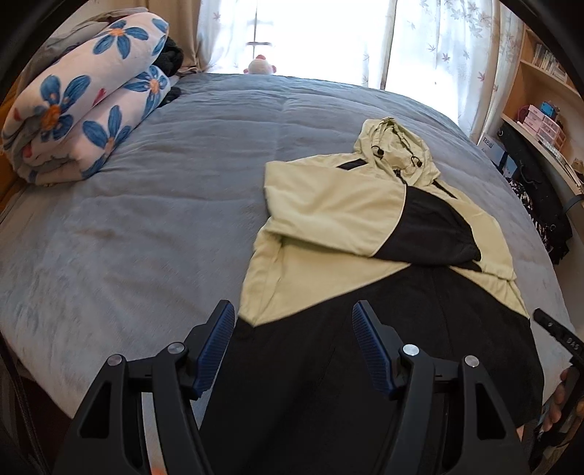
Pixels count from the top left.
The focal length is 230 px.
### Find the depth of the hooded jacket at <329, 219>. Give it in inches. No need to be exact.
Around 14 in.

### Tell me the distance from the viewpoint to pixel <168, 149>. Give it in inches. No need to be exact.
Around 19 in.

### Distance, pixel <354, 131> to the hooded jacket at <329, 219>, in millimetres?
Around 402 mm.

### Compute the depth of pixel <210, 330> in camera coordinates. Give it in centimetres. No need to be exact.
Around 8 cm.

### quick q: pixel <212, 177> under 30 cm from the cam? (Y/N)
N.

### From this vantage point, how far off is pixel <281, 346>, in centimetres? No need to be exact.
Around 22 cm.

